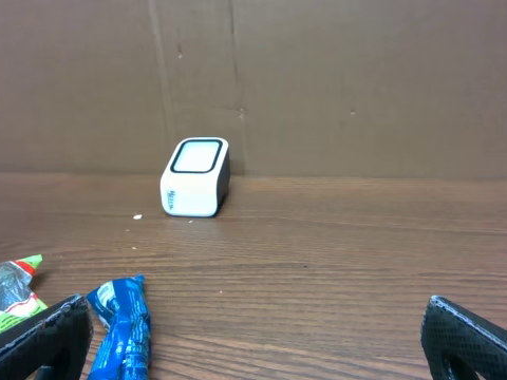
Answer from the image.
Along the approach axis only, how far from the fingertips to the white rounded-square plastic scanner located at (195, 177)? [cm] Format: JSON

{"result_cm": 40.3}

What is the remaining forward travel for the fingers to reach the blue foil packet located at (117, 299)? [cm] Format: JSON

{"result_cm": 16.6}

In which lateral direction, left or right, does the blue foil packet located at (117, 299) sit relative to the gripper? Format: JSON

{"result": "left"}

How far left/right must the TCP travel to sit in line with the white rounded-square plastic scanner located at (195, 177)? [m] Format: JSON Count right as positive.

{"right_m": -0.091}

